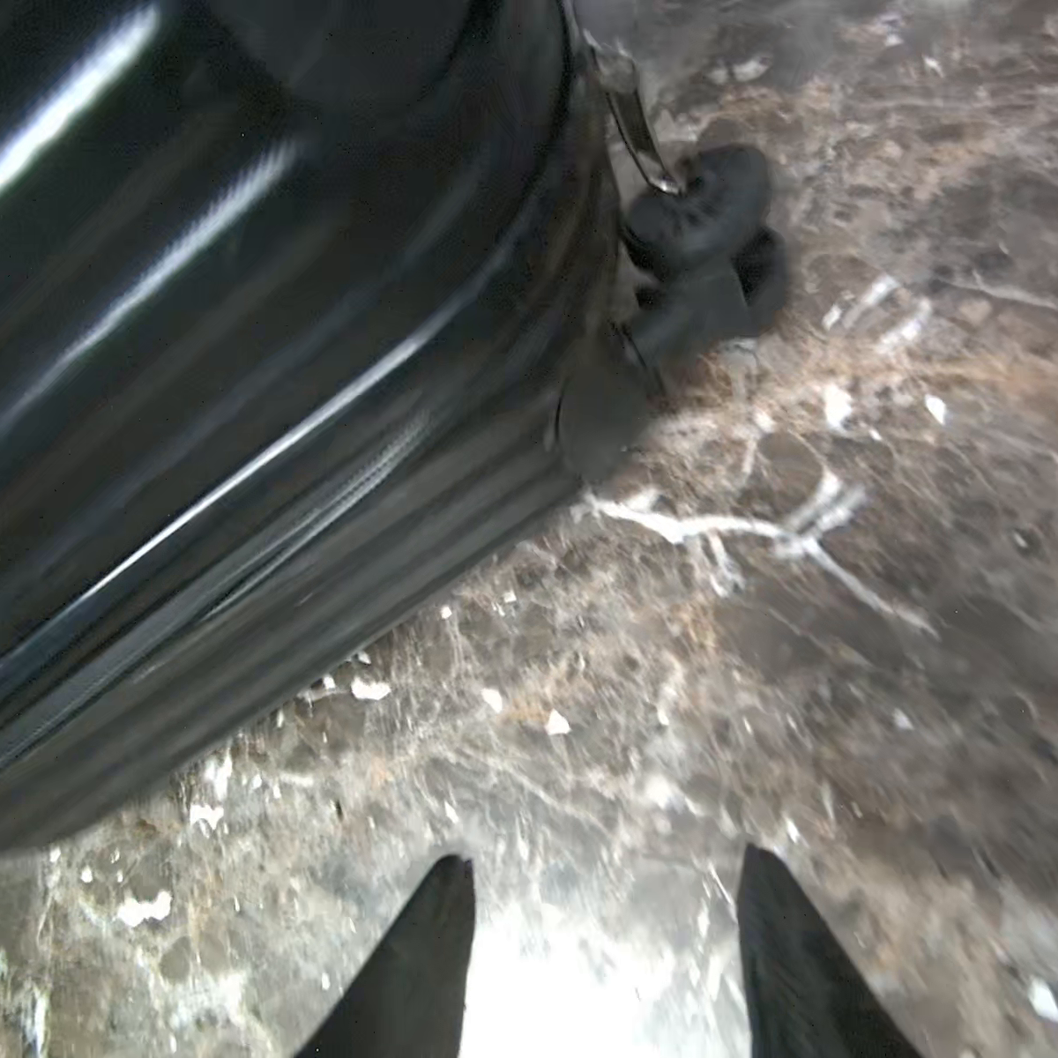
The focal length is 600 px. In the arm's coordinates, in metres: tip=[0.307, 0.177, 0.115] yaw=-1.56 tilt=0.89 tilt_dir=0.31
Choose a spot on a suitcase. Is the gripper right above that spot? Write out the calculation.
Suitcase: pixel (195, 354)
Where the gripper would land: (708, 838)
Gap right in the image ≈ -0.064 m
Gap up in the image ≈ 0.080 m
Image right, in the arm's axes = (cos(yaw), sin(yaw)) = (cos(-1.56), sin(-1.56)) = (0.011, -1.000)
Image up, in the arm's axes = (-sin(yaw), cos(yaw)) = (1.000, 0.011)
Move = gap right · image right + gap up · image up = -0.064 · (0.011, -1.000) + 0.080 · (1.000, 0.011) = (0.079, 0.065) m
Goal = tip + move = (0.307, 0.177) + (0.079, 0.065) = (0.386, 0.242) m
Distance to move = √(0.079² + 0.065²) = 0.102 m
Lined up (within 0.02 m)? 0.102 ≥ 0.02, so no
